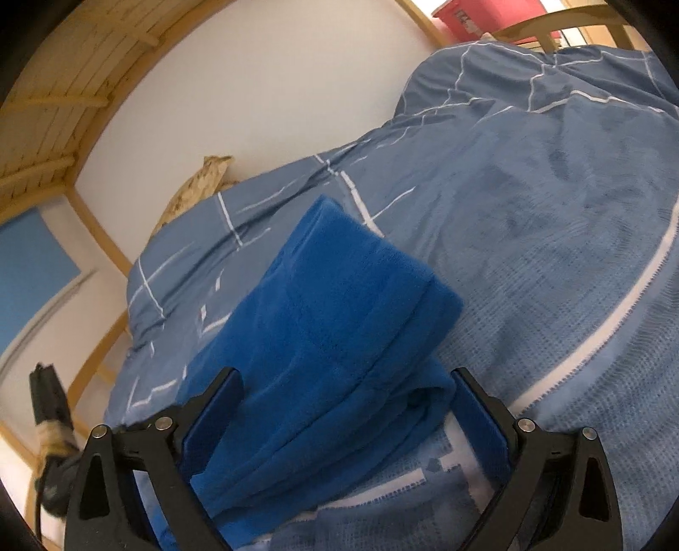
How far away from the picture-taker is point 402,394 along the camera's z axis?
90 mm

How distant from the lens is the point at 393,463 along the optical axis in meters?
0.09

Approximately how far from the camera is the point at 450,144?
0.967ft

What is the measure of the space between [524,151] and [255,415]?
0.954 ft

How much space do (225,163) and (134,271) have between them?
0.45 metres

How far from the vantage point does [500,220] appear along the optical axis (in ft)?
0.49

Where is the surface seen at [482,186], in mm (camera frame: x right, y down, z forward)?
(121, -92, 191)

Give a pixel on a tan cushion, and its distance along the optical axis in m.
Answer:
(199, 186), 0.661 m

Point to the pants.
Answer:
[339, 318]

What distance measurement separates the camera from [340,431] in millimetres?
85

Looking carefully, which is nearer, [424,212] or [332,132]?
[424,212]

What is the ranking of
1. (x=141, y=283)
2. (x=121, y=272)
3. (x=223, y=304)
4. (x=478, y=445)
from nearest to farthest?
(x=478, y=445) → (x=223, y=304) → (x=141, y=283) → (x=121, y=272)

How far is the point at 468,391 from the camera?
83 millimetres

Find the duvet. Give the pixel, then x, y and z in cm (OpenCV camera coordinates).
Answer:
(551, 254), at (11.0, -2.0, 10.5)

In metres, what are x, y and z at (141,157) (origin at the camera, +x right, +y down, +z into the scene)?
(-0.927, -0.618, 0.812)

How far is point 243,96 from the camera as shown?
0.78 metres

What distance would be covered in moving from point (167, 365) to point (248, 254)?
0.842ft

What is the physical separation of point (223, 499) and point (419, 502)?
8.7 cm

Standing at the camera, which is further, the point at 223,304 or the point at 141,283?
the point at 141,283

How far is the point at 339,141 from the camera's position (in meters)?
0.89
